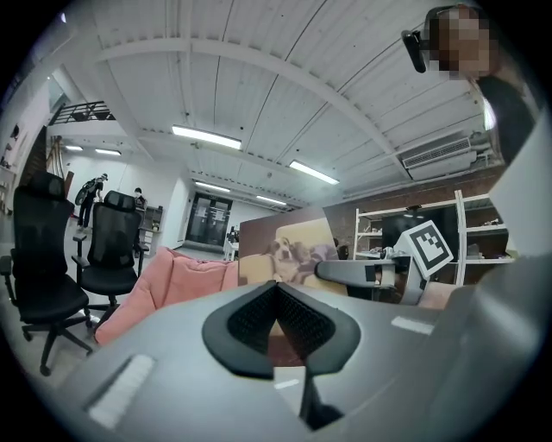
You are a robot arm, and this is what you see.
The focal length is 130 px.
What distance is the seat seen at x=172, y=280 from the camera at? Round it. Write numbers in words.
Sixty-eight centimetres.

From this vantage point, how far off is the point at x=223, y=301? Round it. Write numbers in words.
Seven centimetres.

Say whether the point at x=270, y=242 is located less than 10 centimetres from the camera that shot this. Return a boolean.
False

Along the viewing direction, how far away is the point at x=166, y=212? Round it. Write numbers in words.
Two hundred ninety-seven centimetres.

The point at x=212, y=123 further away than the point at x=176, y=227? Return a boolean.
False

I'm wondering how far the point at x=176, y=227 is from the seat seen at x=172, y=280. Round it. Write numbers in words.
Four hundred ten centimetres.

